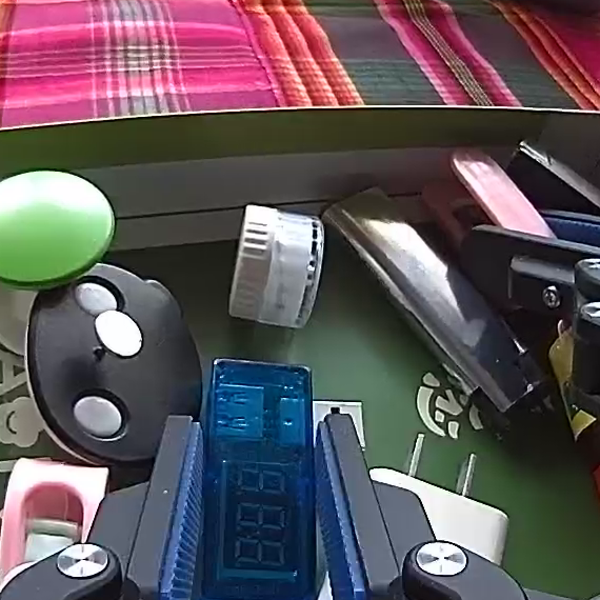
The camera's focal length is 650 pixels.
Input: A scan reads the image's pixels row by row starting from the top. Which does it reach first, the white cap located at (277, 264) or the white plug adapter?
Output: The white cap
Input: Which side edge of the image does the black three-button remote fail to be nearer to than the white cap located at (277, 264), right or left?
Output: Right
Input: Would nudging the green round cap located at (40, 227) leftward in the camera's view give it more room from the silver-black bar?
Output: Yes
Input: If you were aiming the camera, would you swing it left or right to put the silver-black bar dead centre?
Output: Right
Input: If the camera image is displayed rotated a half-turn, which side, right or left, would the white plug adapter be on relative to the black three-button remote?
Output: Left
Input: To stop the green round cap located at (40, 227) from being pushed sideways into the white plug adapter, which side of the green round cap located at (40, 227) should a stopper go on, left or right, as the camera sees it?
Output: Right
